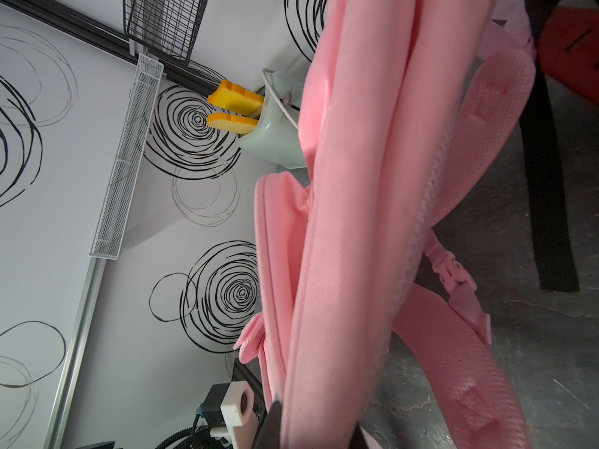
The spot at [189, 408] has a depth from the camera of 65 cm.
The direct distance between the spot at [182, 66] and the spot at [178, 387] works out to 74 cm.
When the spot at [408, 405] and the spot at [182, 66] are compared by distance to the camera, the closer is the spot at [408, 405].
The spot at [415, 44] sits 7 cm from the camera.
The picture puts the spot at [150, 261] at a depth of 62 cm.
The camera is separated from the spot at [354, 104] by 7 cm.
